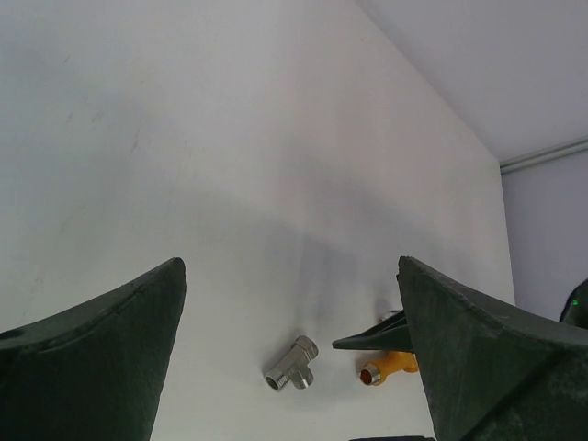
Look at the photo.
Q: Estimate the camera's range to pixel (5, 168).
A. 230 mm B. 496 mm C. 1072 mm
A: A.
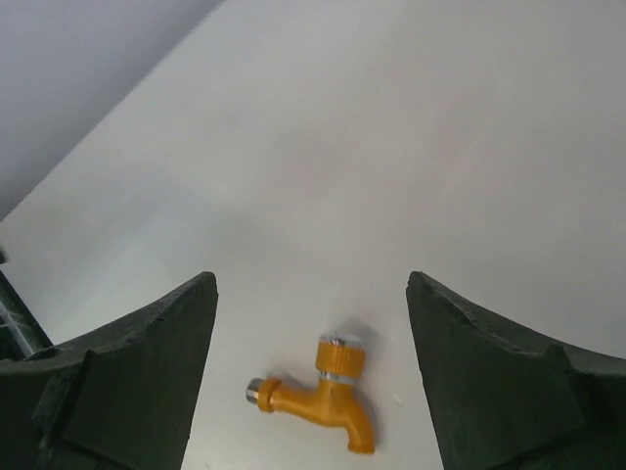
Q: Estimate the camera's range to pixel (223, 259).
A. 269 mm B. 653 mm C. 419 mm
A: C.
